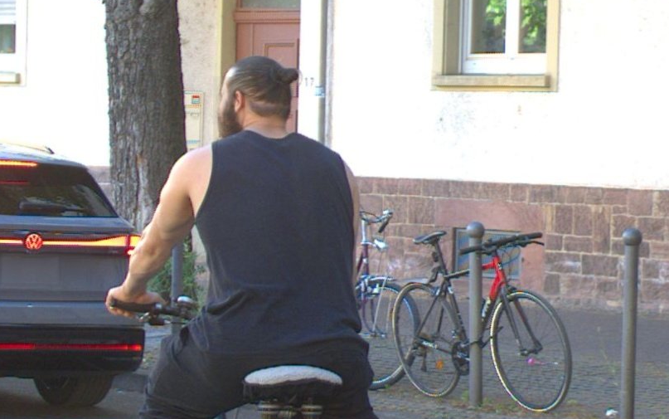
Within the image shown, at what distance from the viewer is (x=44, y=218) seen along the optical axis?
1532cm

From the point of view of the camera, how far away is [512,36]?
2424 centimetres

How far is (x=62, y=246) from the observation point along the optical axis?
1536 cm

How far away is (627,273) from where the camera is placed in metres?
22.5

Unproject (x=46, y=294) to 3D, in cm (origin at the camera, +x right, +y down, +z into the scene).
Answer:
(-154, 46, 1531)

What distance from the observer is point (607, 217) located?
22.7 m

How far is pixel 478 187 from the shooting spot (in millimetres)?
23798

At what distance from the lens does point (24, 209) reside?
15381 millimetres

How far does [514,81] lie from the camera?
920 inches

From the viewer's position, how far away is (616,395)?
16.4 metres
